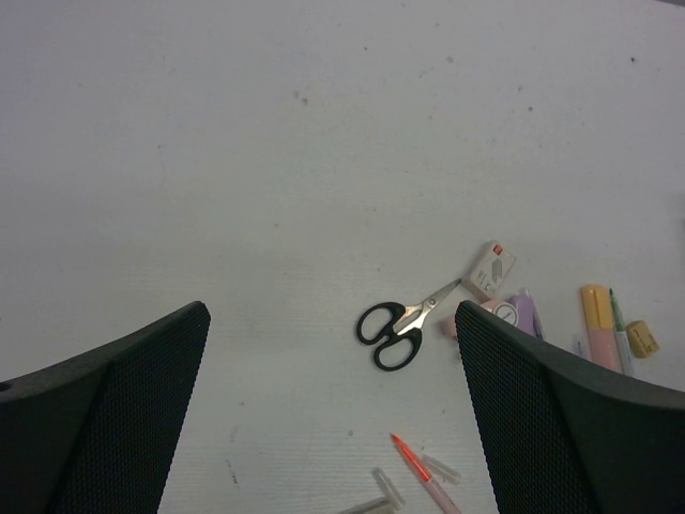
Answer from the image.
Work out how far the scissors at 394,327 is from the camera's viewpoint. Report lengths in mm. 374mm
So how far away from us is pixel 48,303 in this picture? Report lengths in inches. 12.6in
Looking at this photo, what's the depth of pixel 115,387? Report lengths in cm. 9.1cm
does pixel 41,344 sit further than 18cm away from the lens yes
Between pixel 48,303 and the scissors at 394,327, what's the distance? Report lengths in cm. 27.9cm
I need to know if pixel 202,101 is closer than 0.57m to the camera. yes
